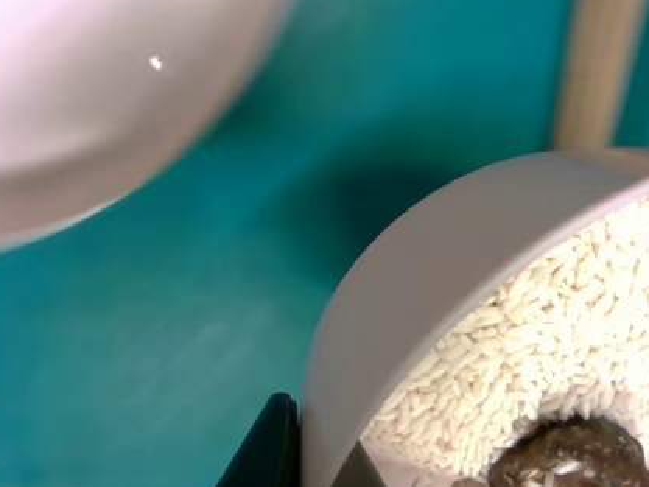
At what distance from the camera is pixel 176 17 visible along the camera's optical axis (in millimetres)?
120

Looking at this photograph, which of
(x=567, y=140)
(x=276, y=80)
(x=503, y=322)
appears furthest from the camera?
(x=567, y=140)

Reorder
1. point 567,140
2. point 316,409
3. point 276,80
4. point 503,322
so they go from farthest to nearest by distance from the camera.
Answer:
point 567,140 → point 276,80 → point 503,322 → point 316,409

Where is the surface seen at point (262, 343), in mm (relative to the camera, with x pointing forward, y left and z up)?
(166, 21, -33)

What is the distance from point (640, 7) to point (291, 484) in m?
0.161

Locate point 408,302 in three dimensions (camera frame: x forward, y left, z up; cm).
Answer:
(7.3, -1.2, -0.8)

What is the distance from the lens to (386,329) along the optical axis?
0.238 feet

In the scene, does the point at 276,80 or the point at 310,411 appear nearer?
the point at 310,411

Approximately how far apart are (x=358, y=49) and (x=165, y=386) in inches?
4.78

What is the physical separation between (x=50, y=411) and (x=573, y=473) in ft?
0.492

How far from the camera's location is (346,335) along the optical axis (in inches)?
3.23

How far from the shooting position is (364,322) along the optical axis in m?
0.079

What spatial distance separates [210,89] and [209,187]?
0.033m

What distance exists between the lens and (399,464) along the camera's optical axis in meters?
0.109

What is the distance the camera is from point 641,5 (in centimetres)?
14.9

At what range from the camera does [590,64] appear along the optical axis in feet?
0.507

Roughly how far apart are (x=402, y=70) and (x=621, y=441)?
0.107 m

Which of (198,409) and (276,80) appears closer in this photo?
(276,80)

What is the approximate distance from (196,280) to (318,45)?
78 millimetres

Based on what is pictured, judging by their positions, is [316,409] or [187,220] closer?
[316,409]

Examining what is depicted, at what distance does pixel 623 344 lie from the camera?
10.9cm

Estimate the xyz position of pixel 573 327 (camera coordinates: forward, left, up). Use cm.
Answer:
(10.4, -5.0, -1.7)

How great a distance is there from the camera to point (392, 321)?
0.237ft
